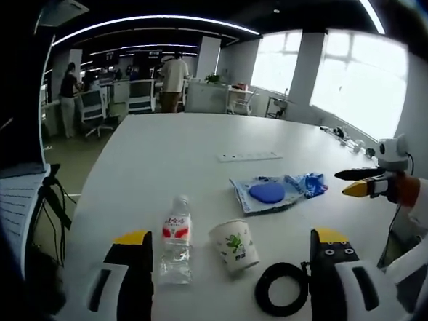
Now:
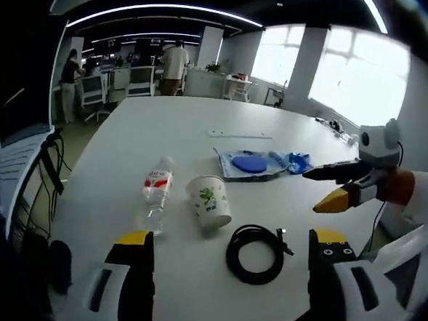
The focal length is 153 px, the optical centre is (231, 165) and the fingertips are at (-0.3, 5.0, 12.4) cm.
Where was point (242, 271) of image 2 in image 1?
[271, 306]
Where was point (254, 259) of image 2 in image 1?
[281, 294]
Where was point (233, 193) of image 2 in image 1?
[255, 229]
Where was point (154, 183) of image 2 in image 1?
[174, 232]
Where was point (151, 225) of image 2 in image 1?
[176, 274]
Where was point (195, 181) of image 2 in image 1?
[219, 228]
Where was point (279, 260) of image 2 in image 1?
[304, 291]
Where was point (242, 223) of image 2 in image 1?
[270, 263]
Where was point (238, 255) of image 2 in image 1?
[266, 292]
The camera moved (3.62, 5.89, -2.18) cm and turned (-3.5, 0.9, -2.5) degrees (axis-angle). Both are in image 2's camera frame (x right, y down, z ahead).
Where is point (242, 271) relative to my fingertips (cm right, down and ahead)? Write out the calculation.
In image 1: (271, 306)
Lens distortion: too large to triangulate
Depth ≈ 19.8 cm
Right of the camera ≈ 1.7 cm
Down from the camera ≈ 16.5 cm
From the fingertips = (right, down, depth) − fingertips = (1.7, 16.5, 19.8) − (-0.3, 5.0, 12.4) = (2.0, 11.5, 7.4) cm
Between the fingers? no
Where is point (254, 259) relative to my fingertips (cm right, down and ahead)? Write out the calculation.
In image 1: (281, 294)
Lens distortion: too large to triangulate
Depth ≈ 22.4 cm
Right of the camera ≈ 4.0 cm
Down from the camera ≈ 16.1 cm
From the fingertips = (right, down, depth) − fingertips = (4.0, 16.1, 22.4) − (-0.3, 5.0, 12.4) = (4.3, 11.1, 10.0) cm
Between the fingers? no
